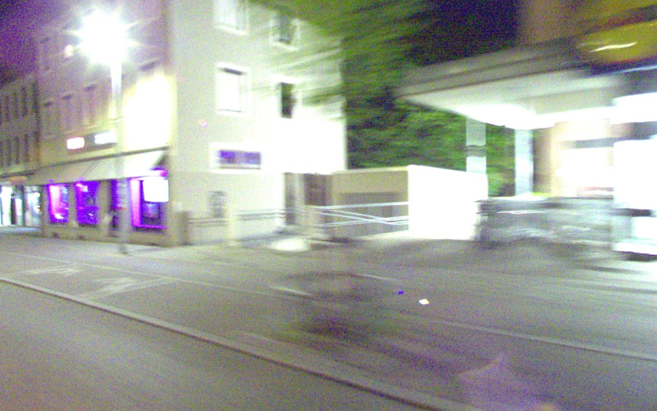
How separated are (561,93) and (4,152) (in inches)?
1419

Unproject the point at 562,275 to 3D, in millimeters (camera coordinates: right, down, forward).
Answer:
(3693, 1077, 7734)

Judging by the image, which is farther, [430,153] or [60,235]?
[430,153]

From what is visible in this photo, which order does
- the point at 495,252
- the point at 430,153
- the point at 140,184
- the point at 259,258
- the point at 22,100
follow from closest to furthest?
the point at 495,252, the point at 259,258, the point at 140,184, the point at 430,153, the point at 22,100

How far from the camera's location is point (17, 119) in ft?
100

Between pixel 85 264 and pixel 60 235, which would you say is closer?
pixel 85 264

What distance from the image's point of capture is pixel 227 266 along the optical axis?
10.2m

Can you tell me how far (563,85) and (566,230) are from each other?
9.99ft

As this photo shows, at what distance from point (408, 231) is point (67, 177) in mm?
13177

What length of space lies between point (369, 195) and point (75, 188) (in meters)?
12.3

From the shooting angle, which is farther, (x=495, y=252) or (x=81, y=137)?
(x=81, y=137)

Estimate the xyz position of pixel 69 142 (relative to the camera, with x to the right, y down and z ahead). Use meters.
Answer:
(-10.77, -2.54, 18.96)

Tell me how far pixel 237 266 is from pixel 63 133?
13.8m

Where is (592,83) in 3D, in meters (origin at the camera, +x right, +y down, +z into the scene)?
(5.01, -2.26, 9.33)

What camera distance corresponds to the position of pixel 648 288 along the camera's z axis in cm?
669

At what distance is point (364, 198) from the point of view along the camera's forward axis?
56.8 ft

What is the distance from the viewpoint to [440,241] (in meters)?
12.4

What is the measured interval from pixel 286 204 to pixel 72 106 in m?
9.72

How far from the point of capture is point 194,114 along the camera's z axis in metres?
14.8

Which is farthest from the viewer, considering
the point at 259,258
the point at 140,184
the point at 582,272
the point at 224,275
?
the point at 140,184

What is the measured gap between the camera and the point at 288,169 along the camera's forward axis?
18.2 meters

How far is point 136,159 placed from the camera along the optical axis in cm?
1524

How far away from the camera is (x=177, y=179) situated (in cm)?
1431
